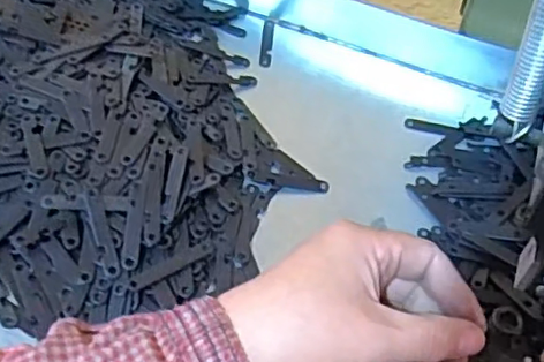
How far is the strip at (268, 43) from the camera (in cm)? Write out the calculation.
Opposite edges: (269, 19), (264, 67)
Real span ≈ 3.7 cm
Span in the image = √((269 − 264)² + (67 − 19)²) = 48 px
Focal length ≈ 690 px
Distance from the camera = focal length × real span ÷ span in the image = 690 × 3.7 ÷ 48 = 53.2 cm
